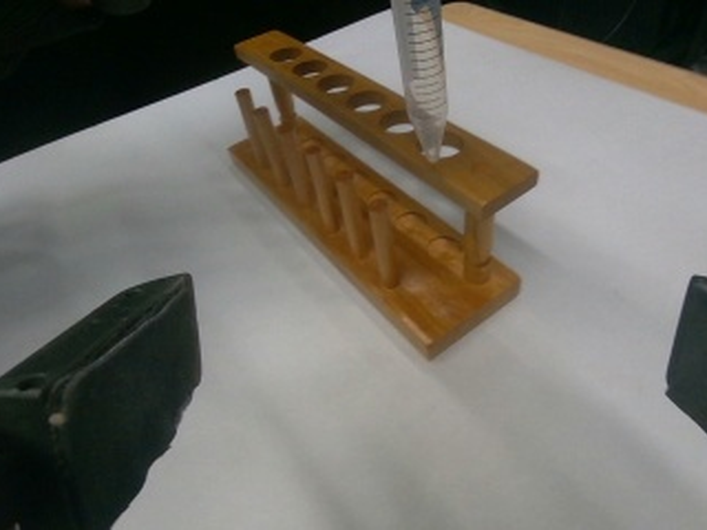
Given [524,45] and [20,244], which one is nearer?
[20,244]

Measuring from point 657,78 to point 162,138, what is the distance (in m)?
0.465

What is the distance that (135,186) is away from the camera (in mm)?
392

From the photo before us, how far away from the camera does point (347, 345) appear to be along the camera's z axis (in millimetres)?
260

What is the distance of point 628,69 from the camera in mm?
455

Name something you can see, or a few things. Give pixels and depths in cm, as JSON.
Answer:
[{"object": "wooden tube rack", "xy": [381, 208], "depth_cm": 22.8}]

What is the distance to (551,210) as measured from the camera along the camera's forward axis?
0.308 m

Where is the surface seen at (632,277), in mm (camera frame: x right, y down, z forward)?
(159, 7, 263)

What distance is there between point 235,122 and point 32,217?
0.584 ft

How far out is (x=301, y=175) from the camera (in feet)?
0.999

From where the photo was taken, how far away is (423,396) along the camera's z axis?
23.3cm

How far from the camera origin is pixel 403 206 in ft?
1.006

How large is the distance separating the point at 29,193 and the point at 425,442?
37.5cm

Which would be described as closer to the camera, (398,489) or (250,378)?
(398,489)

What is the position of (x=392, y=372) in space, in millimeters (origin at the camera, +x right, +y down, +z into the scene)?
(20, 55, 245)

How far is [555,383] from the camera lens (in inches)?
8.96

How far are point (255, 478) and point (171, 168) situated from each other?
0.276 m

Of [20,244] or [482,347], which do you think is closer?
[482,347]
